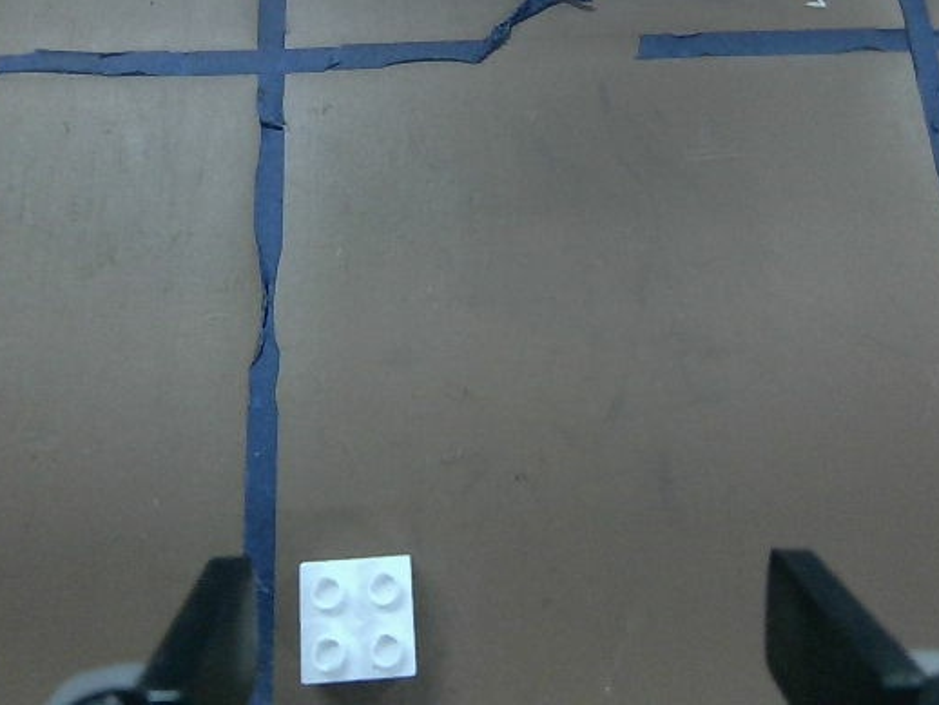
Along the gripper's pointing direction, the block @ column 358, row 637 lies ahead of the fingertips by 0.07 m.
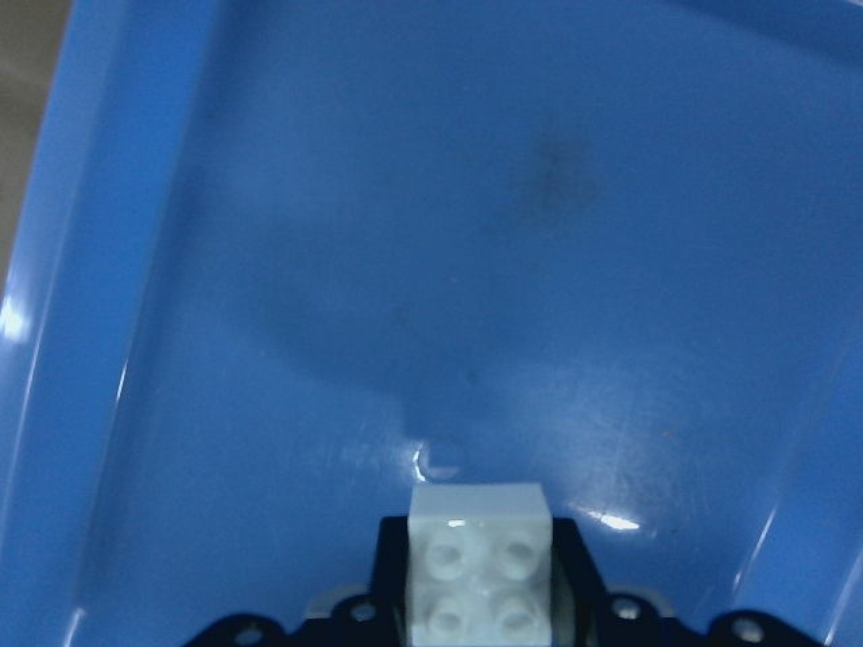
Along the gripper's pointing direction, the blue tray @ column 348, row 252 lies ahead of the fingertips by 0.04 m.
